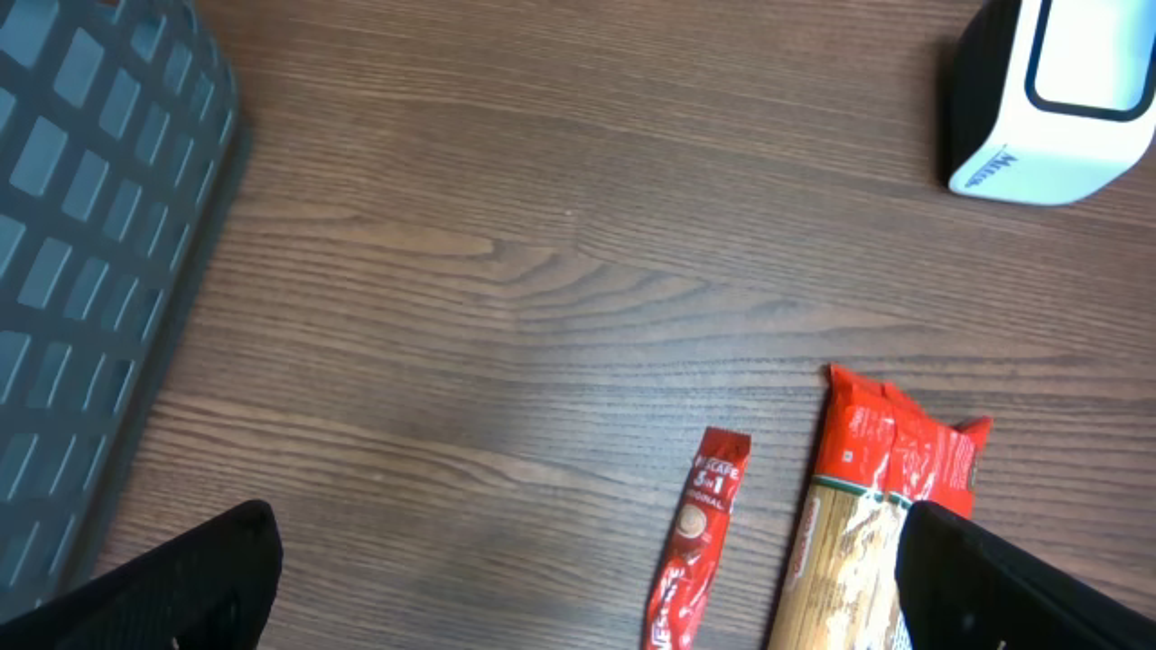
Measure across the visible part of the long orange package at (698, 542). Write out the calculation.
True size ≈ 2.8 cm
Edge pixels: (670, 534), (722, 550)
Size in pixels = √((722 − 670)² + (550 − 534)²) = 54 px
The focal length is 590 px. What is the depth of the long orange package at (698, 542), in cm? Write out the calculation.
Depth = focal length × true size ÷ size in pixels = 590 × 2.8 ÷ 54 = 30.6 cm
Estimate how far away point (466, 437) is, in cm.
32.9
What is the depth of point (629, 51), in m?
0.388
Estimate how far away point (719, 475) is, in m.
0.314
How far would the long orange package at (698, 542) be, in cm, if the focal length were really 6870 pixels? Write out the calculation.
Depth = focal length × true size ÷ size in pixels = 6870 × 2.8 ÷ 54 = 356.2 cm
